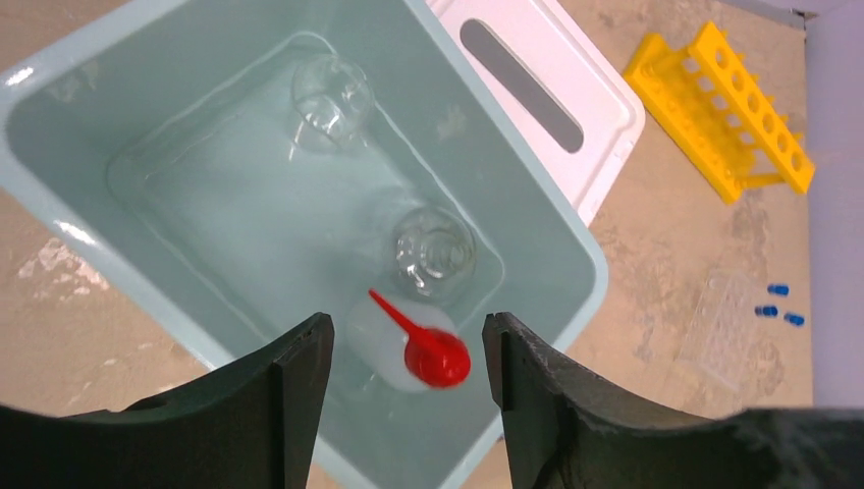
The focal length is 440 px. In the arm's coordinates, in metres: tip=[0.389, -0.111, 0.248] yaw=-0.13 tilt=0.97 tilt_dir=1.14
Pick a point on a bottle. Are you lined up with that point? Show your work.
Bottle: pixel (403, 321)
Going straight down, the gripper lands at: (314, 299)
Error right in the picture ≈ 0.028 m
Error up in the picture ≈ -0.008 m
Picture right, in the arm's axes = (cos(yaw), sin(yaw)) = (cos(-0.13), sin(-0.13)) = (0.992, -0.130)
Picture up, in the arm's axes = (-sin(yaw), cos(yaw)) = (0.130, 0.992)
Move = error right · picture right + error up · picture up = 0.028 · (0.992, -0.130) + (-0.008) · (0.130, 0.992) = (0.027, -0.012) m
New position = tip + move = (0.389, -0.111) + (0.027, -0.012) = (0.416, -0.123) m
Distance to move = √(0.027² + (-0.012)²) = 0.030 m
Lined up (within 0.02 m)? 0.030 ≥ 0.02, so no
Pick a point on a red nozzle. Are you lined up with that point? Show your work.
Red nozzle: pixel (436, 351)
Going straight down, the gripper lands at: (314, 299)
Error right in the picture ≈ 0.047 m
Error up in the picture ≈ -0.025 m
Picture right, in the arm's axes = (cos(yaw), sin(yaw)) = (cos(-0.13), sin(-0.13)) = (0.992, -0.130)
Picture up, in the arm's axes = (-sin(yaw), cos(yaw)) = (0.130, 0.992)
Move = error right · picture right + error up · picture up = 0.047 · (0.992, -0.130) + (-0.025) · (0.130, 0.992) = (0.043, -0.031) m
New position = tip + move = (0.389, -0.111) + (0.043, -0.031) = (0.432, -0.142) m
Distance to move = √(0.043² + (-0.031)²) = 0.053 m
Lined up (within 0.02 m)? 0.053 ≥ 0.02, so no
